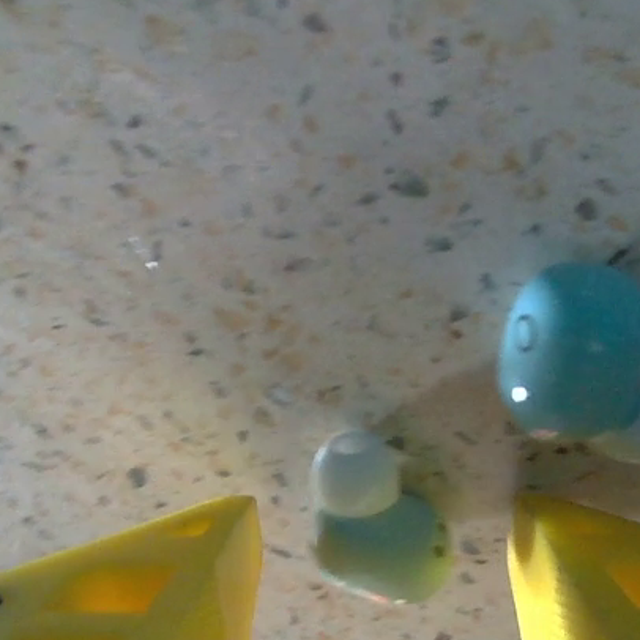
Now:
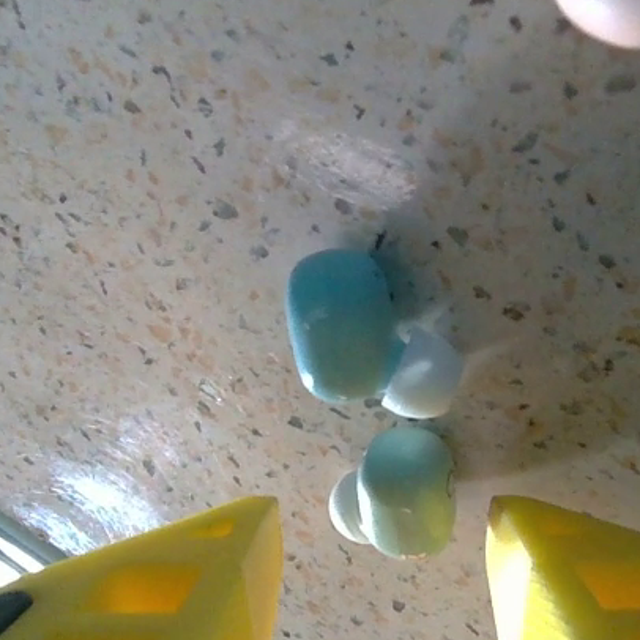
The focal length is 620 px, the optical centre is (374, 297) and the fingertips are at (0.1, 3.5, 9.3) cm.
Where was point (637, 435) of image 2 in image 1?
out of view
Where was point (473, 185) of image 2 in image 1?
out of view
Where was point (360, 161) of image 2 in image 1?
[636, 162]
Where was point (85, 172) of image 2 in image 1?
[192, 94]
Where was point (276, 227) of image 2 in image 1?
[479, 218]
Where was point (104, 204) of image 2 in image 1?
[209, 143]
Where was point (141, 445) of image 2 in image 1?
[135, 451]
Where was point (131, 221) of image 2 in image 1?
[246, 173]
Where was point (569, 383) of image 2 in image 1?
out of view
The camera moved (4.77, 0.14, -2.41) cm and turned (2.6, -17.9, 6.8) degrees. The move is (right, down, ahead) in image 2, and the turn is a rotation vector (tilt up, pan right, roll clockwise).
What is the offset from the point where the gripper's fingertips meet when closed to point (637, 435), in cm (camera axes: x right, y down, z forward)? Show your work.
Same point in image 1: out of view, so can't triangulate
Depth ~ 8.1 cm
Right of the camera = (x - centre x) * depth / focal length = (637 - 374) * 8.1 / 620 = 3.4 cm
Down from the camera = (y - centre y) * depth / focal length = (435 - 297) * 8.1 / 620 = 1.8 cm
From the fingertips = (right, down, depth) - fingertips = (3.4, 1.8, 8.1) - (0.1, 3.5, 9.3) = (3.3, -1.7, -1.2) cm
Between the fingers? no
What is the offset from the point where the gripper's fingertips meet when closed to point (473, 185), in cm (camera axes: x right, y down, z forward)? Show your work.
Same point in image 1: out of view, so can't triangulate
Depth ~ 7.5 cm
Right of the camera = (x - centre x) * depth / focal length = (473 - 374) * 7.5 / 620 = 1.2 cm
Down from the camera = (y - centre y) * depth / focal length = (185 - 297) * 7.5 / 620 = -1.4 cm
From the fingertips = (right, down, depth) - fingertips = (1.2, -1.4, 7.5) - (0.1, 3.5, 9.3) = (1.1, -4.9, -1.8) cm
Between the fingers? no
